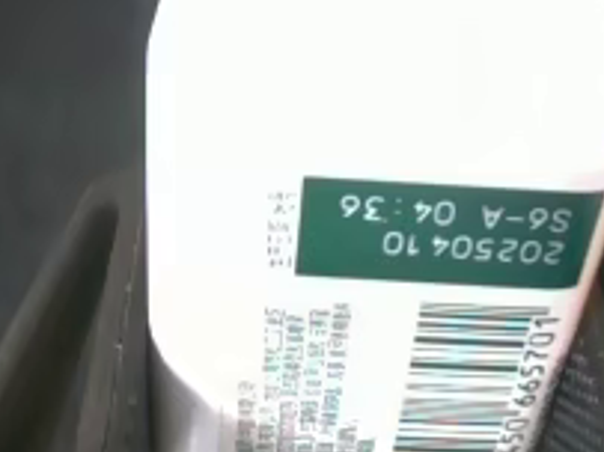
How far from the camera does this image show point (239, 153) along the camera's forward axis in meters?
0.08

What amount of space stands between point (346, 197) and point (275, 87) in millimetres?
12

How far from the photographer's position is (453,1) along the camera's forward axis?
8.2 cm

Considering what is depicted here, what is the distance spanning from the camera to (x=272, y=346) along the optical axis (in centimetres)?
9.1

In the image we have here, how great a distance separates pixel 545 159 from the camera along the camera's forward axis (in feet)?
0.26

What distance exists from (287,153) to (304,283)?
0.01 meters

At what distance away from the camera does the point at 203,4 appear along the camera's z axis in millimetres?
79

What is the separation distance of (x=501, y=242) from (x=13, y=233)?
6.50 inches

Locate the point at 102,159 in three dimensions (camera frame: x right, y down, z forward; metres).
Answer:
(-0.045, -0.015, 0.216)

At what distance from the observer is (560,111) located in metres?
0.08

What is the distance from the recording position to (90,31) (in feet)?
0.67

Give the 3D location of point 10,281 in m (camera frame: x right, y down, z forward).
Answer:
(-0.071, 0.013, 0.231)

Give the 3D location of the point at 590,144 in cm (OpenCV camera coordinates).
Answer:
(2.3, -0.7, 7.9)

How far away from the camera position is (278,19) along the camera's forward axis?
7.8 centimetres

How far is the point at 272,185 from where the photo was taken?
0.267ft

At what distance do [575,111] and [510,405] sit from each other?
0.03m
